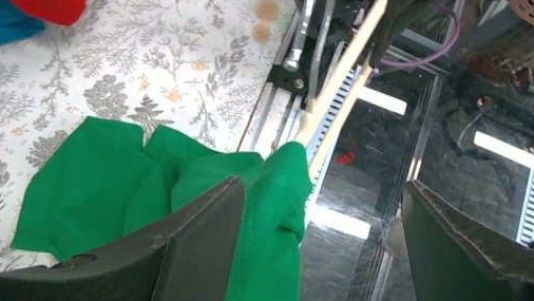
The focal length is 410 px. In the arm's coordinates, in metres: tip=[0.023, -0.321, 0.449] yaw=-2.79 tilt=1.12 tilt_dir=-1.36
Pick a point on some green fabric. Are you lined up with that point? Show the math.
Green fabric: pixel (106, 186)
Where the gripper would land, going straight down: (295, 193)
Offset right in the image ~ -0.157 m
Offset up in the image ~ 0.035 m
Image right, in the arm's axes = (cos(yaw), sin(yaw)) = (cos(-2.79), sin(-2.79)) = (-0.939, -0.344)
Image up, in the arm's axes = (-sin(yaw), cos(yaw)) = (0.344, -0.939)
Move = offset right * image right + offset up * image up = -0.157 * (-0.939, -0.344) + 0.035 * (0.344, -0.939) = (0.159, 0.021) m
Goal = tip + move = (0.023, -0.321) + (0.159, 0.021) = (0.182, -0.300) m
Distance to move = sqrt(0.159**2 + 0.021**2) = 0.160 m
Lined up (within 0.02 m)? 0.160 >= 0.02, so no
